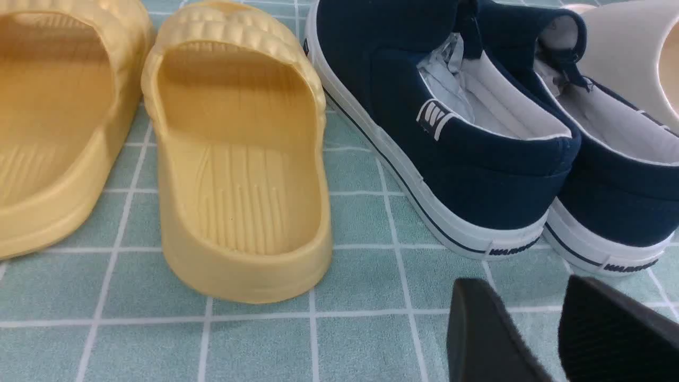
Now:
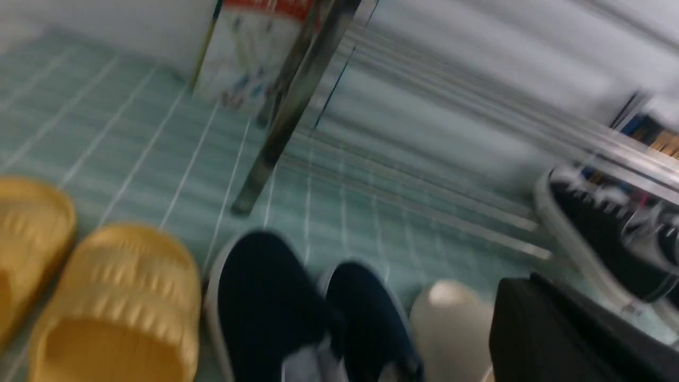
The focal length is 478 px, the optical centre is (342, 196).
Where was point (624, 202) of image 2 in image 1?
out of view
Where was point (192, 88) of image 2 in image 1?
out of view
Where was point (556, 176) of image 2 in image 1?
out of view
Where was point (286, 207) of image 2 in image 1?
out of view
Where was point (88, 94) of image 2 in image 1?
out of view
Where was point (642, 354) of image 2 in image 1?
on the gripper
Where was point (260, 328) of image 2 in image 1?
[379, 48]
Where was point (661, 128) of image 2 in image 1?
out of view
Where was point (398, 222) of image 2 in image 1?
out of view
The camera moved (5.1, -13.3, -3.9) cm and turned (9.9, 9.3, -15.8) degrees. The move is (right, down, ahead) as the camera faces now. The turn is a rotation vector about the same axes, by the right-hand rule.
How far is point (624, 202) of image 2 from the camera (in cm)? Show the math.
Same point in image 1: out of view, so can't triangulate
Depth: about 61.4 cm
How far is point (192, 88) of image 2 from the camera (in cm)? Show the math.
Same point in image 1: out of view, so can't triangulate
Depth: about 68.2 cm
